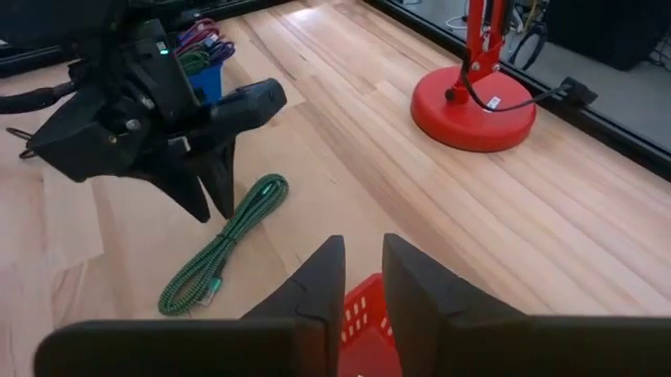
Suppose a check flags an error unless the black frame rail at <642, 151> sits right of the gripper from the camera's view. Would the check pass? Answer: yes
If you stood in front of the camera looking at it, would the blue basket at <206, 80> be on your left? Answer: no
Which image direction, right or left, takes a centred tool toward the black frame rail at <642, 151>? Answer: right
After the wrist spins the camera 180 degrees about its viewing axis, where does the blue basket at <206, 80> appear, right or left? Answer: right
